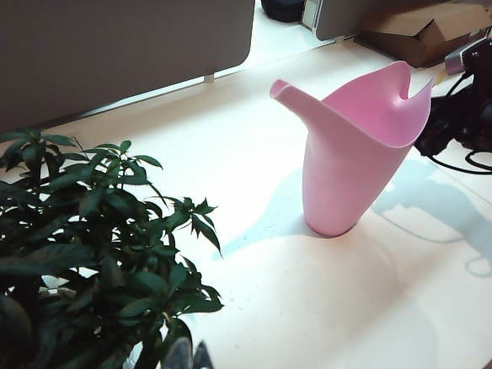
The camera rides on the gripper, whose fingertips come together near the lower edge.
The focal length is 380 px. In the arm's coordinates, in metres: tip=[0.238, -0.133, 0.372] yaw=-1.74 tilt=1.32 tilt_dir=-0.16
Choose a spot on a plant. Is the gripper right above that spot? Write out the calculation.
Plant: at (32, 343)
Where the gripper would land: below the image
Error right in the image ≈ -0.070 m
Error up in the image ≈ 0.030 m
Image right, in the arm's axes = (cos(yaw), sin(yaw)) = (cos(-1.74), sin(-1.74)) = (-0.168, -0.986)
Image up, in the arm's axes = (-sin(yaw), cos(yaw)) = (0.986, -0.168)
Move = error right * image right + error up * image up = -0.070 * (-0.168, -0.986) + 0.030 * (0.986, -0.168) = (0.041, 0.064) m
Goal = tip + move = (0.238, -0.133) + (0.041, 0.064) = (0.279, -0.069) m
Length of the move = sqrt(0.041^2 + 0.064^2) = 0.076 m
Lined up (within 0.02 m)? 0.076 >= 0.02, so no
